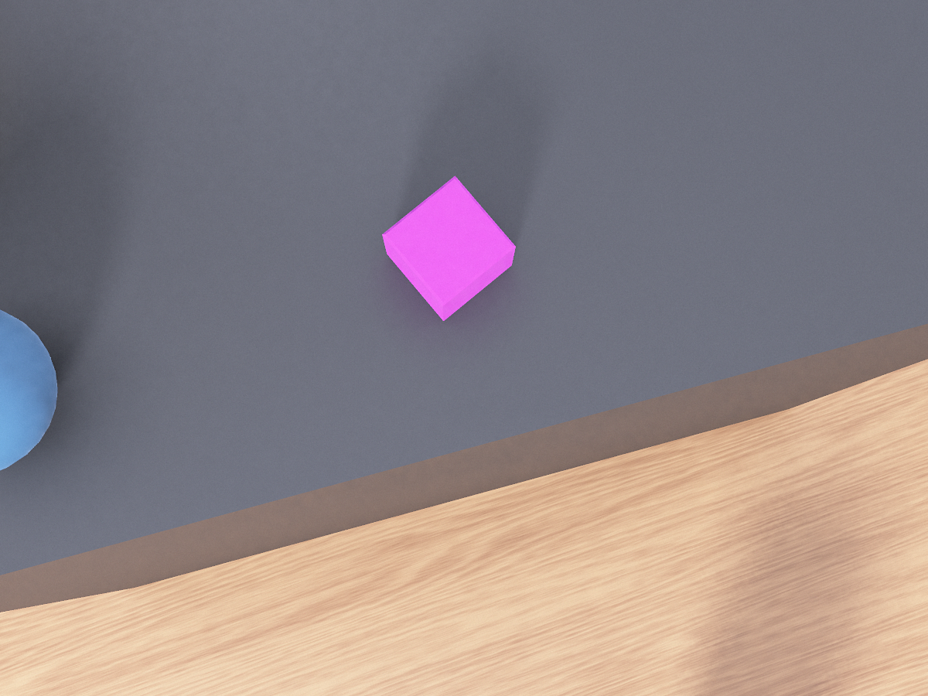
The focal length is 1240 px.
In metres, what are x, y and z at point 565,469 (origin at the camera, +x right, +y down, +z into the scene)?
(0.066, 0.079, 0.801)

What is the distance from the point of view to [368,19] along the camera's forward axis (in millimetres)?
317

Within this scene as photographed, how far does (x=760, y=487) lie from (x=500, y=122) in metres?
0.55

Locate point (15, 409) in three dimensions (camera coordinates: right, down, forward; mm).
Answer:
(-98, 13, 271)

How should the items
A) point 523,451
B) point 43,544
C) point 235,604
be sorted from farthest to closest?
point 235,604, point 523,451, point 43,544

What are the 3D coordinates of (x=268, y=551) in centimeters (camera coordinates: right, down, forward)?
(-12.6, 13.1, 79.6)

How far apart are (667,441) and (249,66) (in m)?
0.54

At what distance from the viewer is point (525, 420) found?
11.90 inches

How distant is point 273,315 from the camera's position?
306 millimetres

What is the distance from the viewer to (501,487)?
31.75 inches

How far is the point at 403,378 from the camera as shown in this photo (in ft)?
1.00

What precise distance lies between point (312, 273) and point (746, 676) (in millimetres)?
578

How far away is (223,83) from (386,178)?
48 millimetres

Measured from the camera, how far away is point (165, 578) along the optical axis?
78.7 cm

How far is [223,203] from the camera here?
310mm

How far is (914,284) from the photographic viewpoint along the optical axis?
1.009 ft

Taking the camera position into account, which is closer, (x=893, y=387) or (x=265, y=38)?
(x=265, y=38)

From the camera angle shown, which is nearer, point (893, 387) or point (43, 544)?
point (43, 544)

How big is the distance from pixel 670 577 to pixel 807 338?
1.702 feet

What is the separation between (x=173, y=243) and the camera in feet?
1.01

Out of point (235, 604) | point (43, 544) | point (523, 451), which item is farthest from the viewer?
point (235, 604)

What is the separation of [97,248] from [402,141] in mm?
81
